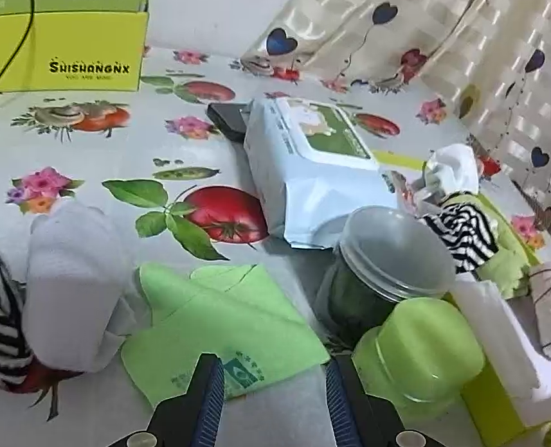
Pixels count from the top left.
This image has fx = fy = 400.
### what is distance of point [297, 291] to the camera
24.7cm.

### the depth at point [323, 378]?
20.1cm.

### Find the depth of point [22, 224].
22.4cm.

